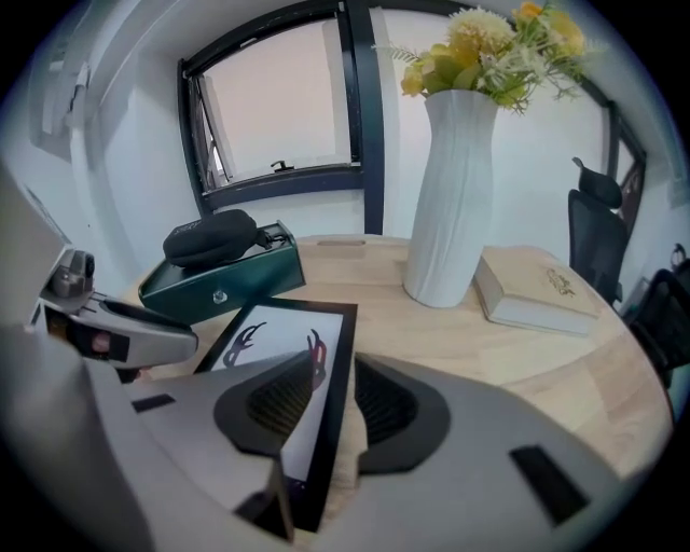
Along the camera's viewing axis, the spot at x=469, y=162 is 4.1 inches out.
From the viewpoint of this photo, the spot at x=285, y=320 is 7.1 inches away.
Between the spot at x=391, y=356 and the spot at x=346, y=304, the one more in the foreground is the spot at x=391, y=356.
